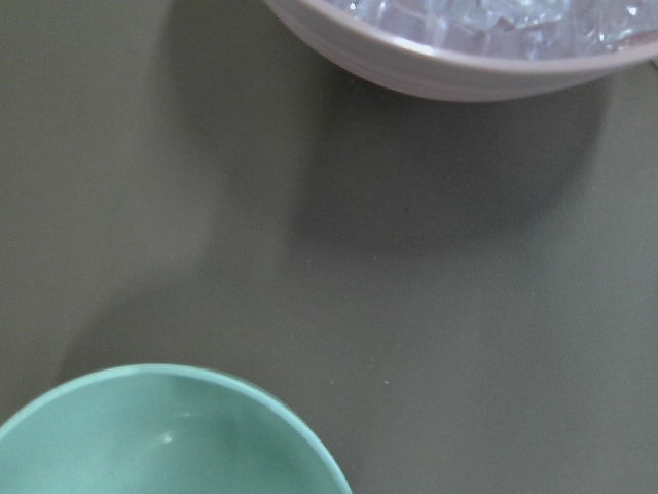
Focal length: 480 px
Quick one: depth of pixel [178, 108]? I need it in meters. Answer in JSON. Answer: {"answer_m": 0.212}
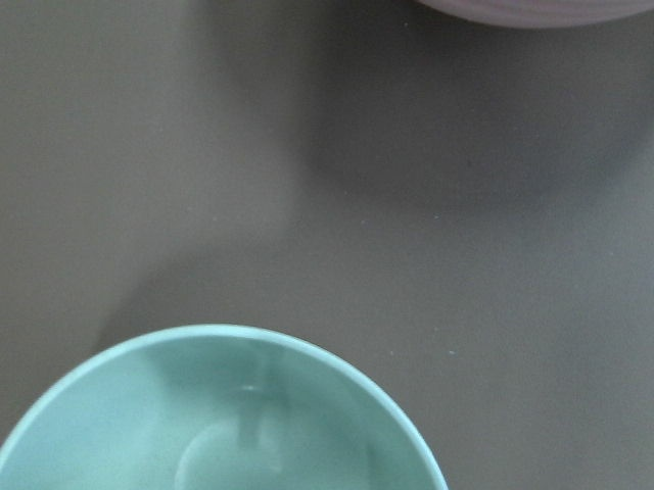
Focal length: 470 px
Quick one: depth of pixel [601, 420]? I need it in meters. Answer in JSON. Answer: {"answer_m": 0.184}
